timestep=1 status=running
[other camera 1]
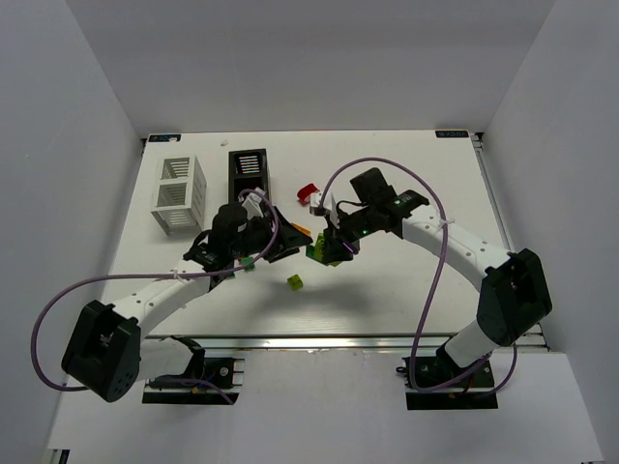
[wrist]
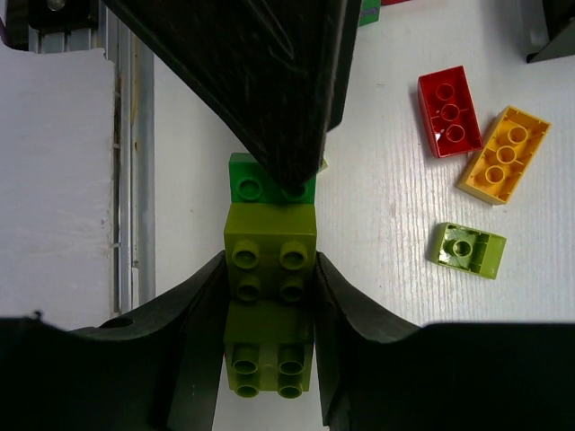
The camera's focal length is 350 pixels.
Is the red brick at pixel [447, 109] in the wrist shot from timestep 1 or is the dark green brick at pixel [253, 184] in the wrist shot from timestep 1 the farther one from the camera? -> The red brick lies farther out.
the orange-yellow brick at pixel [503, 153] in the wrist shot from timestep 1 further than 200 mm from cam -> Yes.
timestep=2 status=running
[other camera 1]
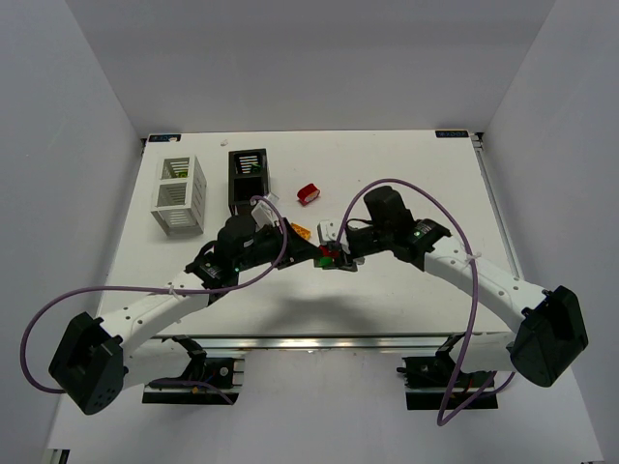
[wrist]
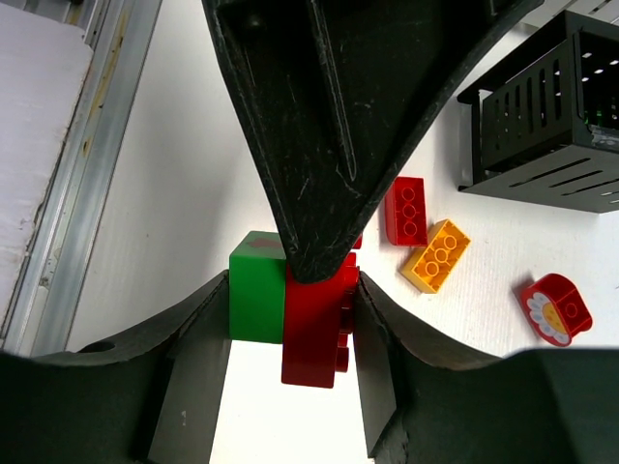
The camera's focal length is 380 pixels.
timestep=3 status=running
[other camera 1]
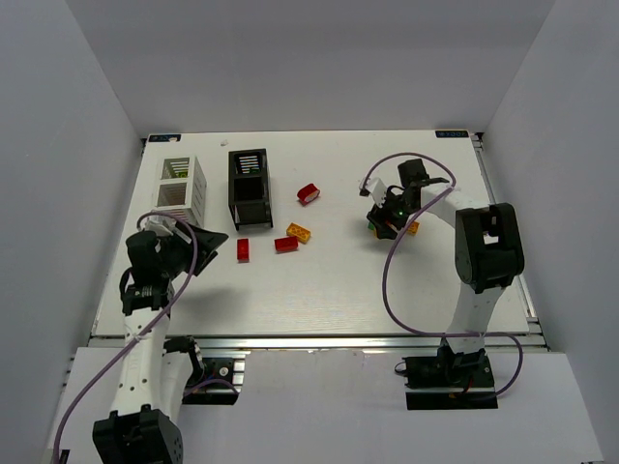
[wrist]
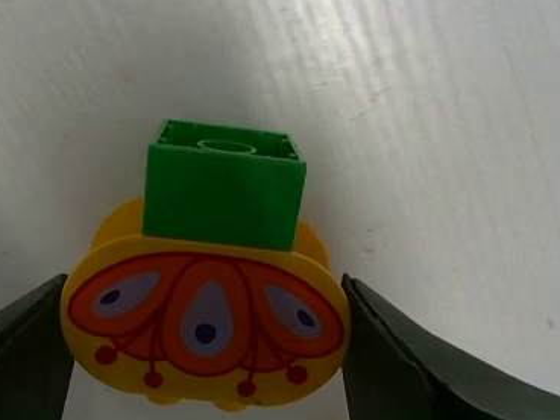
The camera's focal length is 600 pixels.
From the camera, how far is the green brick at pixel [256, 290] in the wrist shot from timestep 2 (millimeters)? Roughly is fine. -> Somewhere near 126 mm.
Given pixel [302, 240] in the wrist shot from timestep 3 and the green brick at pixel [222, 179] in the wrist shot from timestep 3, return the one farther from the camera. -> Pixel [302, 240] in the wrist shot from timestep 3, it's more distant.
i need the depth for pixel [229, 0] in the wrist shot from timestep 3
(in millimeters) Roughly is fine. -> Somewhere near 140 mm.
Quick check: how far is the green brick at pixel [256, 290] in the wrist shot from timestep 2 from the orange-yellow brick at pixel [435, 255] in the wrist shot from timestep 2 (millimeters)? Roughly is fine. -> Around 252 mm, point to point.
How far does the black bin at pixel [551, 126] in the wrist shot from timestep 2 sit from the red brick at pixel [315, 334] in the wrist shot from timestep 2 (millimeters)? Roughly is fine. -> approx 269 mm
